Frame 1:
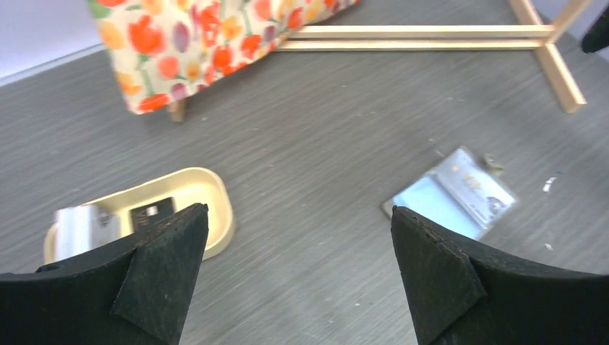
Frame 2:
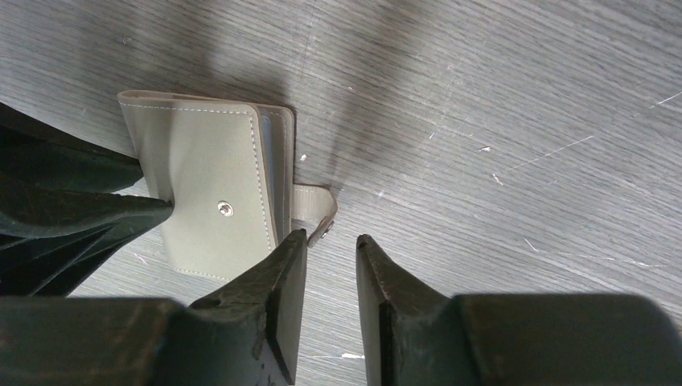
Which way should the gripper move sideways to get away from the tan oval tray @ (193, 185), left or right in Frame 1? Right.
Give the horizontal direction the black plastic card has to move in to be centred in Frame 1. Right.
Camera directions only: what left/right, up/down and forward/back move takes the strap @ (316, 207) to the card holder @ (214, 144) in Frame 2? Left 4.4 cm, up 2.9 cm, back 3.2 cm.
